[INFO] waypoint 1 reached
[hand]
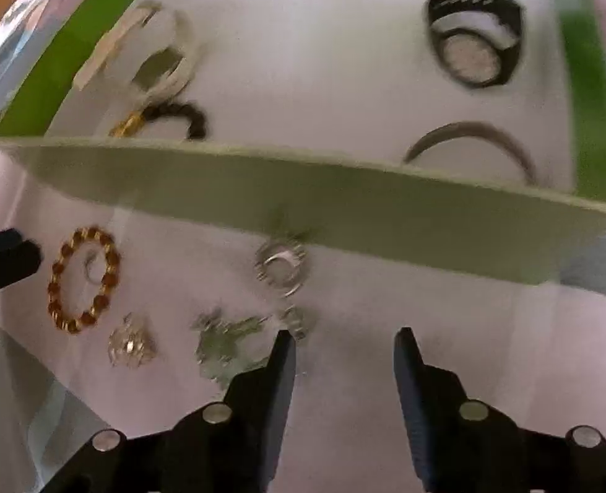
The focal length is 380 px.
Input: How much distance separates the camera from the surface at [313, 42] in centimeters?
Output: 20.0
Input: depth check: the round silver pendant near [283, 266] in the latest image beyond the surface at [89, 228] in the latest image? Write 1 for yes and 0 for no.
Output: 0
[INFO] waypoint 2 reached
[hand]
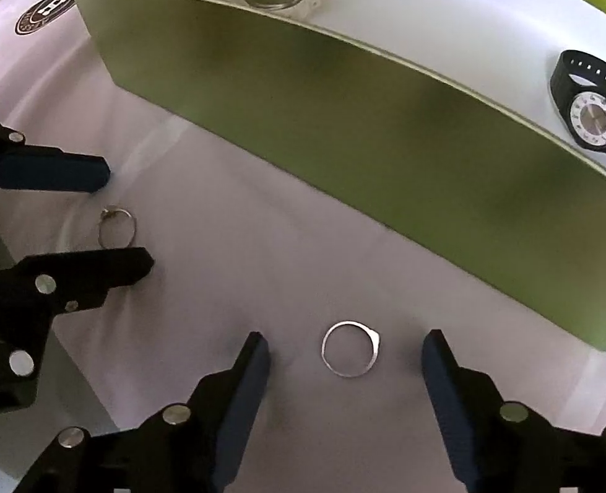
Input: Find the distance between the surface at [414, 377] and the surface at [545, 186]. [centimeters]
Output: 7.2
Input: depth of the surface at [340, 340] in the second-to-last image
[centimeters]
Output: 14.4
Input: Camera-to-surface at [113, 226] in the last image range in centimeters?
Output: 14.4
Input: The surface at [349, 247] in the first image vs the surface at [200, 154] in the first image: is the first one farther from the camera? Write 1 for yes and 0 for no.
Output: 1
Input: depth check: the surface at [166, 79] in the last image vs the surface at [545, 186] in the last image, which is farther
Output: surface at [166, 79] in the last image
